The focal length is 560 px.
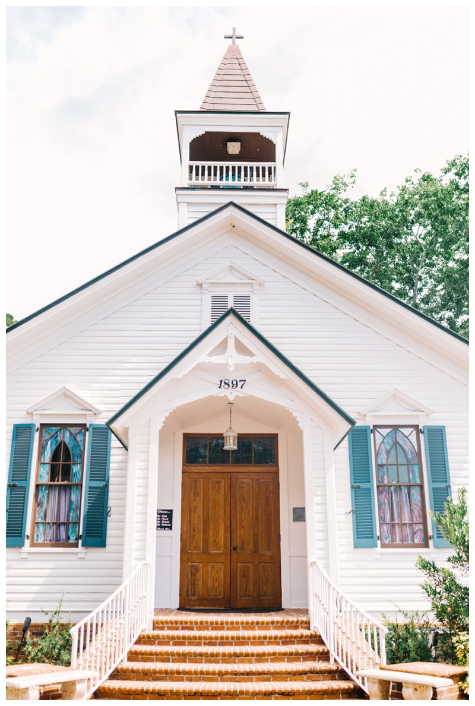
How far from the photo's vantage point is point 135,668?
6.79 meters

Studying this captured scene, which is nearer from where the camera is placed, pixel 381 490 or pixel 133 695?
pixel 133 695

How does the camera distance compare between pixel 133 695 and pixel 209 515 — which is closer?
pixel 133 695

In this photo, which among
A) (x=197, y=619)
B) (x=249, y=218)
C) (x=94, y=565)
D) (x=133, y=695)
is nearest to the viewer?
(x=133, y=695)

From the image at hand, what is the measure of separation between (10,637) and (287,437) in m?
5.65

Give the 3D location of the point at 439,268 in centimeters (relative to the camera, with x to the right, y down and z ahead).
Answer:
(892, -372, 2484)

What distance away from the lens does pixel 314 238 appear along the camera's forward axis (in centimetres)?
2650

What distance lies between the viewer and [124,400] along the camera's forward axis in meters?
10.4

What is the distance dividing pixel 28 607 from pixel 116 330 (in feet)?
16.4

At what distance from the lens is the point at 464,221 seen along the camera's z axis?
78.1 ft

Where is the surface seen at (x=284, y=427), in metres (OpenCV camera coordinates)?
(0.86, 1.37, 10.28)

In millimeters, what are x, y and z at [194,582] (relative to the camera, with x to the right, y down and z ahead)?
(-741, 3948, 9695)

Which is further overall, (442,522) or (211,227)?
(211,227)

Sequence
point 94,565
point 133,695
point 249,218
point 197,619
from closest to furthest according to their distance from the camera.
point 133,695, point 197,619, point 94,565, point 249,218

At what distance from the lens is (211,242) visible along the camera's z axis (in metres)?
11.5

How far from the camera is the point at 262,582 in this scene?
9734mm

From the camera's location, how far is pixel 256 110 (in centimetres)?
1430

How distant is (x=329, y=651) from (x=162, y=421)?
387cm

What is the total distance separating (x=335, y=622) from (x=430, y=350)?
5359mm

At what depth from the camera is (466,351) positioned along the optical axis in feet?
33.0

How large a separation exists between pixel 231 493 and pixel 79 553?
110 inches

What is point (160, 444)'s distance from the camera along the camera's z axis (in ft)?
34.0

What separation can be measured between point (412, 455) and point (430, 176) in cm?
1806
